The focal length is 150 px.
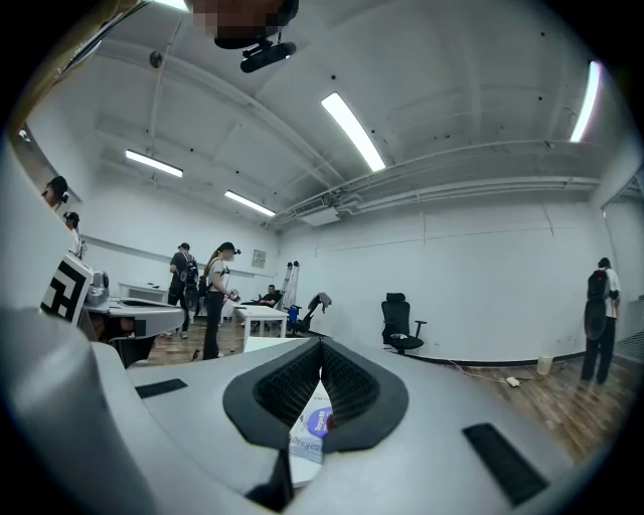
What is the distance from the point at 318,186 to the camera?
322.0 cm

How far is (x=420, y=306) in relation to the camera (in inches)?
89.47

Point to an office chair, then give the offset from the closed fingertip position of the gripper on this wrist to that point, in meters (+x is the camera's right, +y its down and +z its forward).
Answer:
(399, 323), offset (1.288, 0.973, 2.145)

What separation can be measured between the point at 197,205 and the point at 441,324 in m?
5.810

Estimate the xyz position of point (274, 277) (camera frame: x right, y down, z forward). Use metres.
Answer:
(-1.604, 0.514, 4.851)

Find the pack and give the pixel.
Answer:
(313, 427)

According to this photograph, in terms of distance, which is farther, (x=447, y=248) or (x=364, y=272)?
(x=364, y=272)

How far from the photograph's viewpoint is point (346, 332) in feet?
9.816

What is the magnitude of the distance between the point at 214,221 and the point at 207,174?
50.08 inches

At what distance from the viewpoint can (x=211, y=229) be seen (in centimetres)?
339.5

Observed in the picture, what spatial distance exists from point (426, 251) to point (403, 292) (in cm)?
83.2

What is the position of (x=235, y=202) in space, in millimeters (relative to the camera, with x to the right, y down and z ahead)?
(-2293, -1561, 3532)

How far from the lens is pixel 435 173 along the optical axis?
2276 mm

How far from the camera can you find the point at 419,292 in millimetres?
2331

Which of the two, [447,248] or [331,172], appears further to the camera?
[331,172]

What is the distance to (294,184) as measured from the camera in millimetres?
3152

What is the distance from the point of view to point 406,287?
2488mm

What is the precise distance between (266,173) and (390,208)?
2729 mm

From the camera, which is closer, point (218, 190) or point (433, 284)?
point (433, 284)
